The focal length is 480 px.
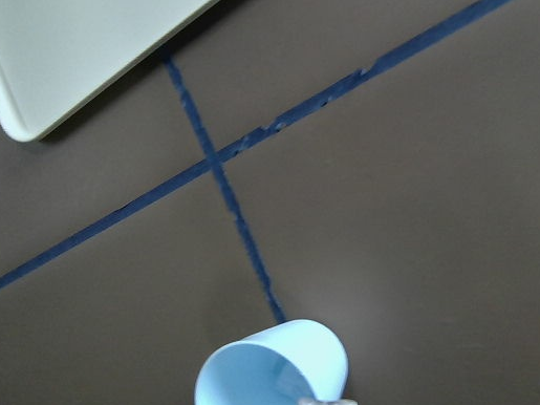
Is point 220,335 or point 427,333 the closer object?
point 427,333

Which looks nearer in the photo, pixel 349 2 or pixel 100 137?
pixel 349 2

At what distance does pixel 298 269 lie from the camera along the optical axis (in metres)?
0.338

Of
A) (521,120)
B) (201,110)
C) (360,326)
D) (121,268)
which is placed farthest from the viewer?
(121,268)

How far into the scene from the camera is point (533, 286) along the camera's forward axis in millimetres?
276

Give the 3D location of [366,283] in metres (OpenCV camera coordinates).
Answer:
(0.064, 0.054, 0.318)

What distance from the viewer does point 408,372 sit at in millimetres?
309

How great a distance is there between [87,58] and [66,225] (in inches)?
5.62

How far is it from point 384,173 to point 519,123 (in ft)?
0.273

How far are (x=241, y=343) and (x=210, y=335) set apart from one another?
0.114 metres

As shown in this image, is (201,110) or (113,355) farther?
(113,355)

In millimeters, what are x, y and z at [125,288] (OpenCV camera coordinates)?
(-119, 70, 404)

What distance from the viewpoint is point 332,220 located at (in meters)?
0.325

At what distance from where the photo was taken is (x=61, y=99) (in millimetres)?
419

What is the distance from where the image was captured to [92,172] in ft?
1.351

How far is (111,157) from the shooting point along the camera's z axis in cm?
40.2

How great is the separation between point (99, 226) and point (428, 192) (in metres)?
0.268

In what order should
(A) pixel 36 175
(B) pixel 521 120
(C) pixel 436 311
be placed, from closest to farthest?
(B) pixel 521 120 → (C) pixel 436 311 → (A) pixel 36 175

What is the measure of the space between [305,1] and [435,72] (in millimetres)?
101

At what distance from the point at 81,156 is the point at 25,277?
0.427 feet

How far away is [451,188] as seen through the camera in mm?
292

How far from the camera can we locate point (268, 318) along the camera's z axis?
1.148 ft

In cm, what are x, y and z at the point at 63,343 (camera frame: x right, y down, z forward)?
(-18.3, 12.5, 43.7)
